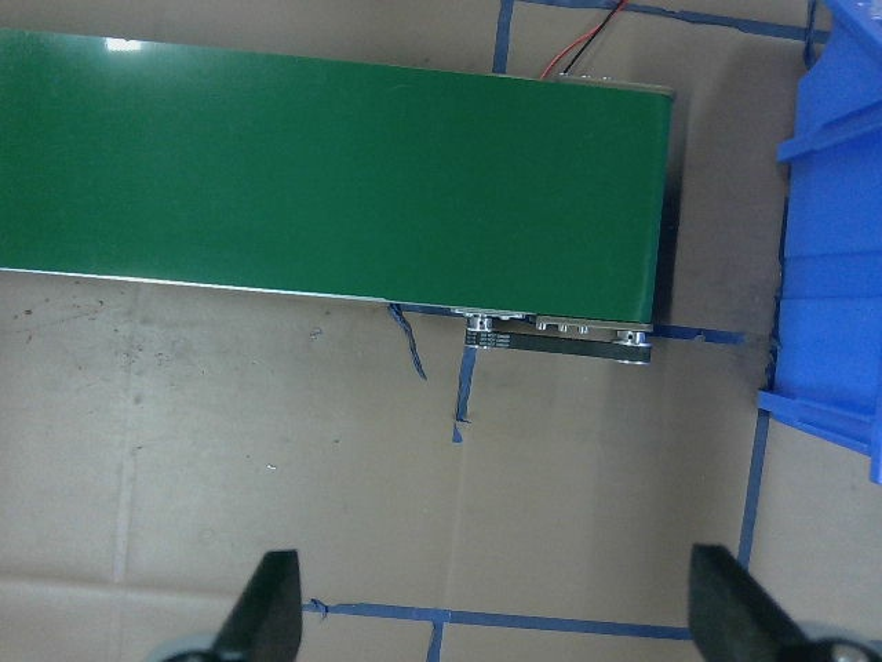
[request] Would the gripper have to move left or right to meet the blue bin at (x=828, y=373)?
[reply] right
[request] What's the depth to the blue bin?
[reply] approximately 42.9 centimetres
